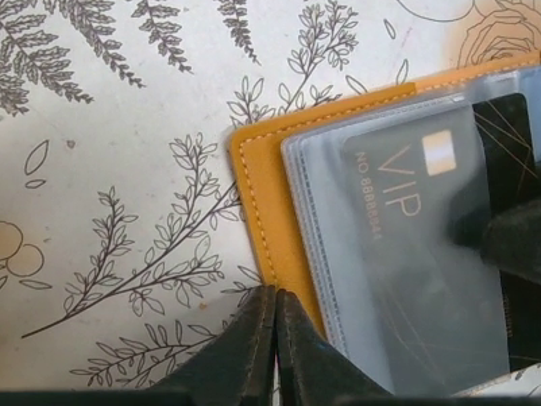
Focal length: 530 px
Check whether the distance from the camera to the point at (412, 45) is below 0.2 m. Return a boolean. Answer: True
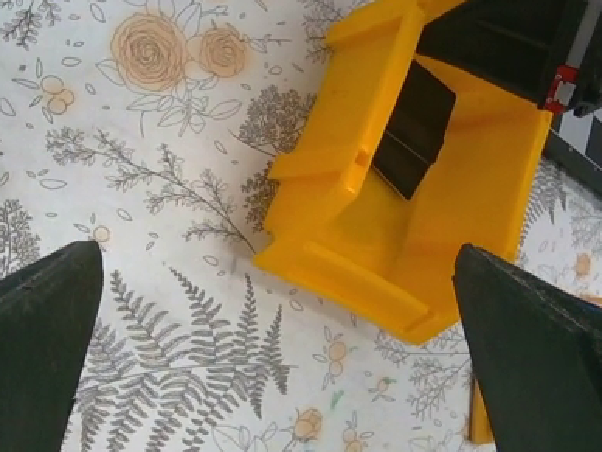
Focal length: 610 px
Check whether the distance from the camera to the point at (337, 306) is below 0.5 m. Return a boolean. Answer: True
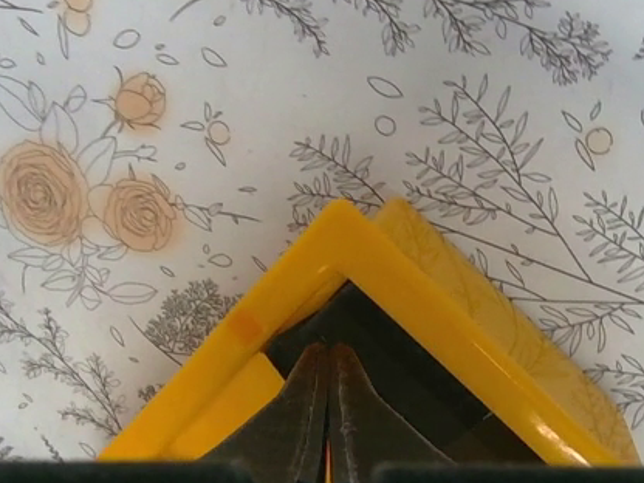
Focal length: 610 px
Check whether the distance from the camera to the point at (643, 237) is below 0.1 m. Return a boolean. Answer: False
